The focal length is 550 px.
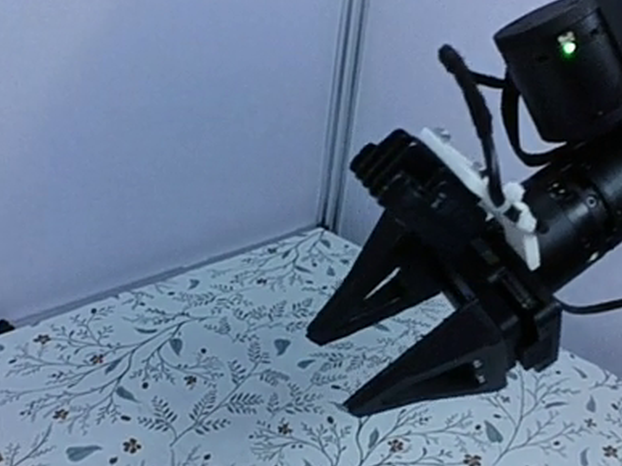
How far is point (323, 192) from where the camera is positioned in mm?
946

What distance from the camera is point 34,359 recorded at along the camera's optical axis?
525mm

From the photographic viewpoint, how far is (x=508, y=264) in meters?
0.229

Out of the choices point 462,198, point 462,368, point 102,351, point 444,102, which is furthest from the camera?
point 444,102

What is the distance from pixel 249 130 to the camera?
30.53 inches

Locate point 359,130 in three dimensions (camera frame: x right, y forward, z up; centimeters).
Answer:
(8.0, 89.0, 16.8)

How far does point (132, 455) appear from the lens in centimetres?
43.5

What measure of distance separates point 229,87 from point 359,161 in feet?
1.843

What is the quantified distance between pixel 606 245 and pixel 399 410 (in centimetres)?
34.0

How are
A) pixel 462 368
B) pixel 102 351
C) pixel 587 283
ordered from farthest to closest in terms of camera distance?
pixel 587 283 > pixel 102 351 > pixel 462 368

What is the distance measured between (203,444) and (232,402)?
6.3 cm

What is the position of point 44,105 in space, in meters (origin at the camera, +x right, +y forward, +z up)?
(-0.290, 0.537, 0.139)

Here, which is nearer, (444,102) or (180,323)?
(180,323)

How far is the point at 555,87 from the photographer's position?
0.751 ft

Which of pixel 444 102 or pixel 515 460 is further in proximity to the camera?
pixel 444 102

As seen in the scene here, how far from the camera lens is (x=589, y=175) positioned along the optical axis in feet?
0.791

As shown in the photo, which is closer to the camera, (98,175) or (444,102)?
(98,175)

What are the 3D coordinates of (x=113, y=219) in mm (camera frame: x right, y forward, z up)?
(-248, 659, 17)

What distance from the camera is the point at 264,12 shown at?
70.8cm

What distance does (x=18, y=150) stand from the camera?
1.749 ft

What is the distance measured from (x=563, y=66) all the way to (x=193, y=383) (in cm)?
45.1

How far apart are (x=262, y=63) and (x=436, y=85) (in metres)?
0.254

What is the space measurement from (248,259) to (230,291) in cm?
9.3
